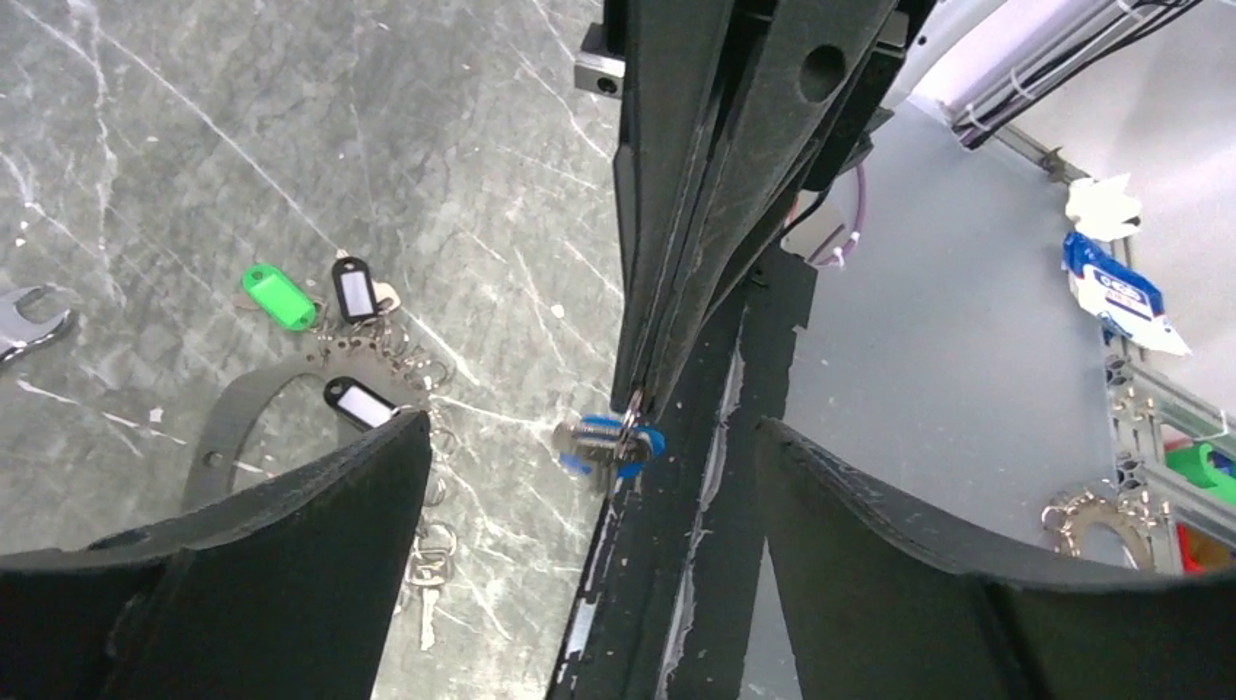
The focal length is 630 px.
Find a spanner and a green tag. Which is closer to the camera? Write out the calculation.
Spanner: at (32, 339), depth ≈ 32.2 cm
Green tag: at (271, 290), depth ≈ 37.5 cm
Comparison: 32.2 < 37.5
Closer: spanner
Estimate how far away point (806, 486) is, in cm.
10.8
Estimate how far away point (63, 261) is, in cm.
34.3
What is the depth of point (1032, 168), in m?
0.78
